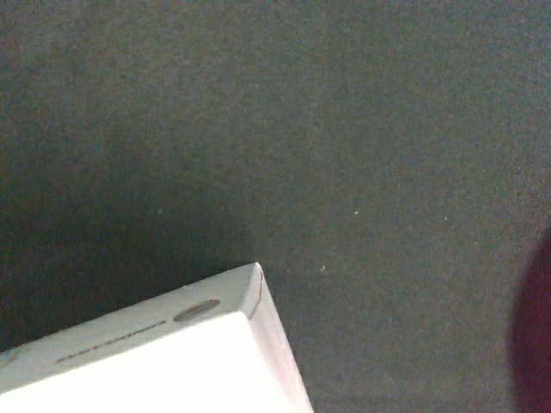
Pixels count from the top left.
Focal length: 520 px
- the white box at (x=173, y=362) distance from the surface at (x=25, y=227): 13.1 cm
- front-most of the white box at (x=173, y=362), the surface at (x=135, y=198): the white box at (x=173, y=362)
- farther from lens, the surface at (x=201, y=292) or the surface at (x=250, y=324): the surface at (x=201, y=292)
